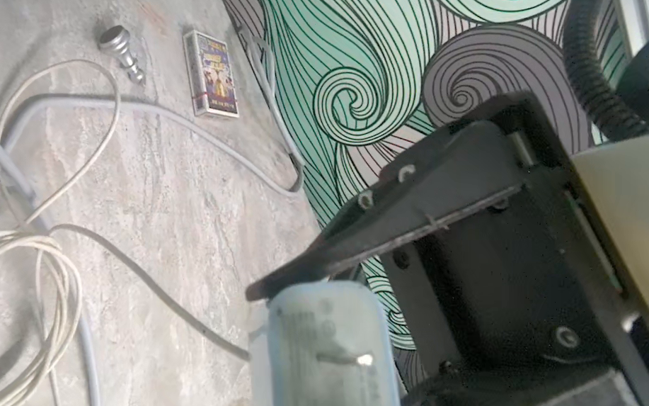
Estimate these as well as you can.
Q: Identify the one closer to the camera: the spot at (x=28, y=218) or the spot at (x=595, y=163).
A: The spot at (x=595, y=163).
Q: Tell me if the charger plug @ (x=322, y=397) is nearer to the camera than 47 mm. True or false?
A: False.
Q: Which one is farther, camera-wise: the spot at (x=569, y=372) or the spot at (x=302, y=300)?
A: The spot at (x=569, y=372).
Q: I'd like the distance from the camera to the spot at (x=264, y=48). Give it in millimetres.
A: 680 mm.
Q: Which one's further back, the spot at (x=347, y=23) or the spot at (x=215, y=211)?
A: The spot at (x=347, y=23).
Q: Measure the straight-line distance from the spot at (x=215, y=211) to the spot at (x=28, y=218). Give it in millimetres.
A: 212 mm.
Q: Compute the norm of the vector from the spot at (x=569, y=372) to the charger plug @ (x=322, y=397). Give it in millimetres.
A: 72 mm.
